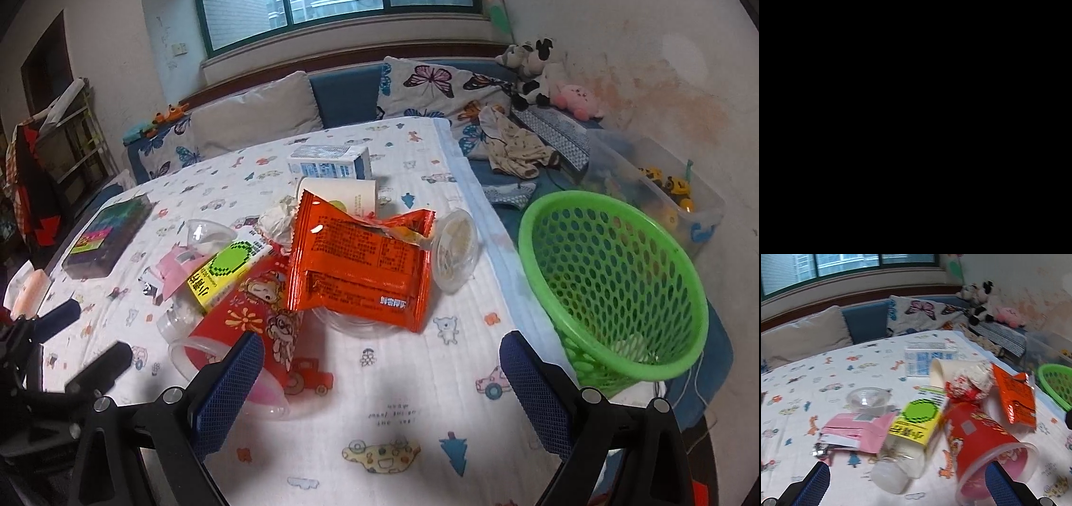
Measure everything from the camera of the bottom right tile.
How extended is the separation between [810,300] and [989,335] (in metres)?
1.663

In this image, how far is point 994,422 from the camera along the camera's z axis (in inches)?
7.32

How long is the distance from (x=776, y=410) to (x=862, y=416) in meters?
0.258

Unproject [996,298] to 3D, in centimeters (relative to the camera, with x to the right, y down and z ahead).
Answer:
(60.0, -63.3, 127.2)

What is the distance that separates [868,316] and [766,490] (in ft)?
4.075

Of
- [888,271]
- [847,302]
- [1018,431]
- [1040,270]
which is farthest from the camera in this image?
[888,271]

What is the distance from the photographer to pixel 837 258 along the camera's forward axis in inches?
65.36

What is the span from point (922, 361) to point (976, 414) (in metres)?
0.208

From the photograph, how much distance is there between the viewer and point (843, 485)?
0.644 feet

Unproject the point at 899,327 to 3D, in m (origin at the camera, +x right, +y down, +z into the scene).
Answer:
(-0.110, -0.355, 1.254)

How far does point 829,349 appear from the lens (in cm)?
110.3

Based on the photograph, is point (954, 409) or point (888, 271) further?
point (888, 271)

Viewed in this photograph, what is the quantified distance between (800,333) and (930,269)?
157.3cm

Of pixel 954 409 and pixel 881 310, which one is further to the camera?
pixel 881 310

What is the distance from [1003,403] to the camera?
20.8 cm

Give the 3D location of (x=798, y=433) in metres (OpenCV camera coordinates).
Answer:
(-0.205, 0.086, 0.278)

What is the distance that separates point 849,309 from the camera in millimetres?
1214

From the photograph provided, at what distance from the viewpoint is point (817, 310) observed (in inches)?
53.98

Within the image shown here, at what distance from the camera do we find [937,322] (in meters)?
1.290

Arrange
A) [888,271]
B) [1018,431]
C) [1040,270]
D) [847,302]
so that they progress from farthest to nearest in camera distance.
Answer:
1. [888,271]
2. [847,302]
3. [1040,270]
4. [1018,431]

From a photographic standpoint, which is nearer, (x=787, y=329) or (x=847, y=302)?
(x=787, y=329)

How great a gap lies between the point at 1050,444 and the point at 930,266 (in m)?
2.292

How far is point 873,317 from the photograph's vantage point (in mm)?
1270
